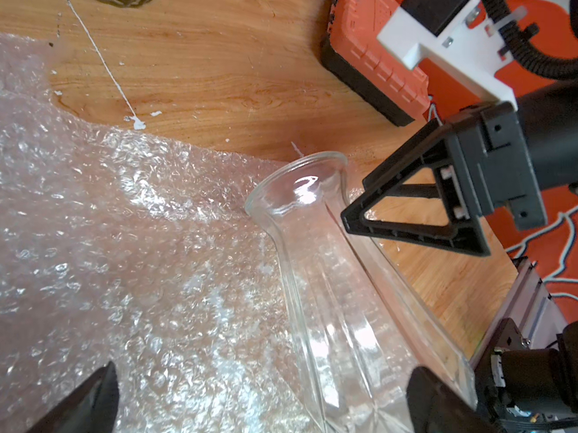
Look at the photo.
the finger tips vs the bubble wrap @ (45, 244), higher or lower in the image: Lower
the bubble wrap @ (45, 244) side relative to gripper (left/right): Left
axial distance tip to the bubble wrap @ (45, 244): 9.0 centimeters
